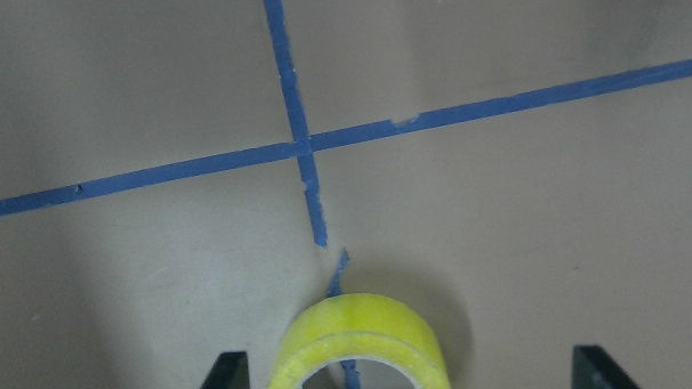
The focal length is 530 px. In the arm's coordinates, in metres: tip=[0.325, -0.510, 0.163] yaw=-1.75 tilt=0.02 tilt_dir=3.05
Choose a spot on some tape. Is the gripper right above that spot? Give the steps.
Tape: pixel (371, 327)
Spot straight below the gripper: (388, 230)
Error right in the image ≈ -0.011 m
Error up in the image ≈ -0.046 m
Image right, in the arm's axes = (cos(yaw), sin(yaw)) = (cos(-1.75), sin(-1.75)) = (-0.178, -0.984)
Image up, in the arm's axes = (-sin(yaw), cos(yaw)) = (0.984, -0.178)
Move = error right × image right + error up × image up = -0.011 × (-0.178, -0.984) + (-0.046) × (0.984, -0.178) = (-0.043, 0.019) m
New position = tip + move = (0.325, -0.510) + (-0.043, 0.019) = (0.282, -0.491) m
Length of the move = √((-0.043)² + 0.019²) = 0.047 m
Lined up (within 0.02 m)? 0.047 ≥ 0.02, so no
